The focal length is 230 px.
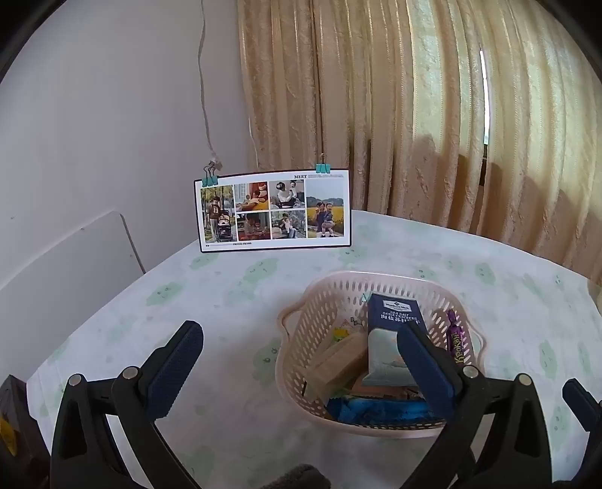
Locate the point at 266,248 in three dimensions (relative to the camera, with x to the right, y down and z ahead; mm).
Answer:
(-61, -14, 430)

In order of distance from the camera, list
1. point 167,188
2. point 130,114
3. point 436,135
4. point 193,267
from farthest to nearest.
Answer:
point 167,188 → point 436,135 → point 130,114 → point 193,267

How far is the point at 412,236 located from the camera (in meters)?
0.43

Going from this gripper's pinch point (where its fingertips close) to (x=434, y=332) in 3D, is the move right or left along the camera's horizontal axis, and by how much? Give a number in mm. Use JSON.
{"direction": "right", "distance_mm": 147}

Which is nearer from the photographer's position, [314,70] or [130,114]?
[130,114]

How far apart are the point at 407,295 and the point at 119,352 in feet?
1.22

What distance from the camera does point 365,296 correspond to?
242 millimetres

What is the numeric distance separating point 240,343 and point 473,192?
873 mm

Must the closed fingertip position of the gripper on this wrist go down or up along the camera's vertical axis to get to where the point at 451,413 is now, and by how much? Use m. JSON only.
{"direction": "down", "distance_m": 0.017}

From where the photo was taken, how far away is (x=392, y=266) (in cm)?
36.7

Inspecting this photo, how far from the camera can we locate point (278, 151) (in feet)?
3.42

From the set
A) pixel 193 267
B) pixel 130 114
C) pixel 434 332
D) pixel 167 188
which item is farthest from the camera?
pixel 167 188

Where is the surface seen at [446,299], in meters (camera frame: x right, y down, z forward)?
(0.160, 0.047, 0.212)

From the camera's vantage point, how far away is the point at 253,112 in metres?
0.96

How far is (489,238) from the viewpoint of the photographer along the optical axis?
706 mm

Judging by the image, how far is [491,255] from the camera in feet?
1.15

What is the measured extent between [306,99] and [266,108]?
245 millimetres

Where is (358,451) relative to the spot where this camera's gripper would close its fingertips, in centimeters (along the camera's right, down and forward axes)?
(5.1, 13.3, 1.1)

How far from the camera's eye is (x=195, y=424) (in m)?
0.16

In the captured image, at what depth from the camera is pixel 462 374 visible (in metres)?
0.06

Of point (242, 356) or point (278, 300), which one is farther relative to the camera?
point (278, 300)

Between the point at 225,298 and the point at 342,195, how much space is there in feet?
0.87

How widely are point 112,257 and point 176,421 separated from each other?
0.74m

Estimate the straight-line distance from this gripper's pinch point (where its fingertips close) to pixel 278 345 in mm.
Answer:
142

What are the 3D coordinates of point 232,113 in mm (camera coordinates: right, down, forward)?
(-323, -684, 928)

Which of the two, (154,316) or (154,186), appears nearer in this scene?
(154,316)

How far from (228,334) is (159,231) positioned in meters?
0.75
